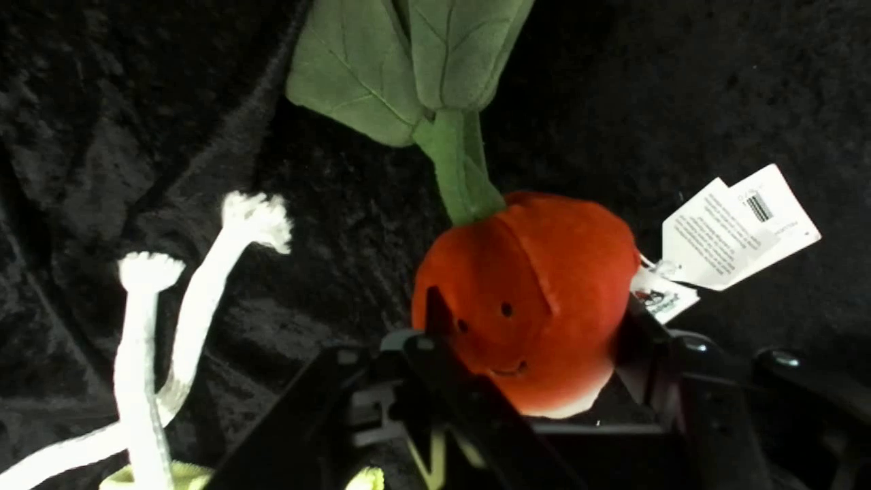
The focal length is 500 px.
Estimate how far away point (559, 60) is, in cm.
19.4
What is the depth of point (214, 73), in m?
0.216
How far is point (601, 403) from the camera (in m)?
0.204
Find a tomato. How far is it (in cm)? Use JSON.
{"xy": [531, 269], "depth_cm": 13.3}
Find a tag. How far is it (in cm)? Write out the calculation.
Location: (718, 239)
Endpoints: (671, 279), (750, 207)
Size in the image = sqrt((750 - 671)^2 + (279 - 207)^2) = 107 px
Real size ≈ 3.9 cm
Depth = focal length * real size / size in the image = 500 * 3.9 / 107 = 18.2 cm
